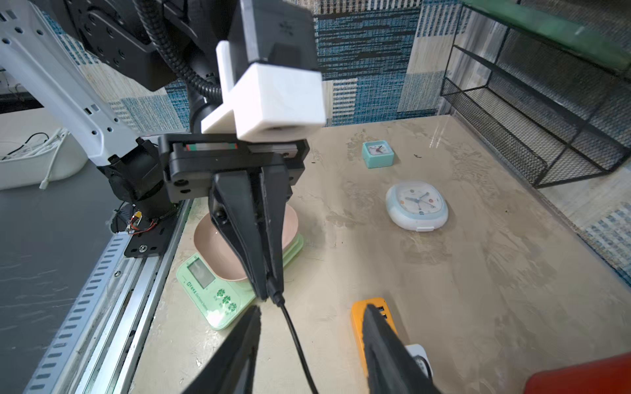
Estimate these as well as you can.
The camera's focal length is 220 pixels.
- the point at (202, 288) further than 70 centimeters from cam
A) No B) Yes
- A)
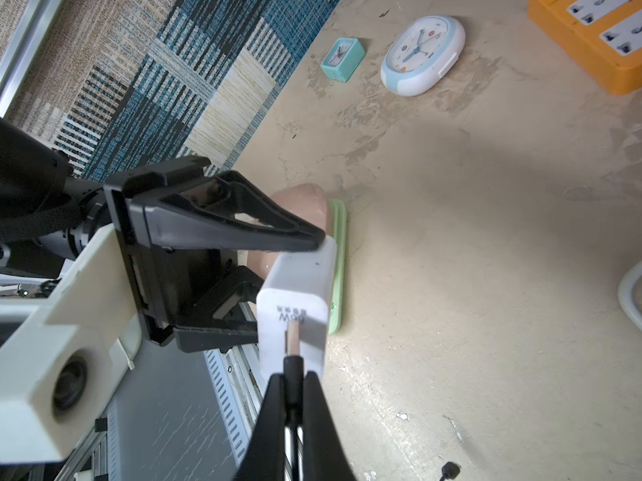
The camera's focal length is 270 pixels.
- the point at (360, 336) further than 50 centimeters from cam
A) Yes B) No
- B)
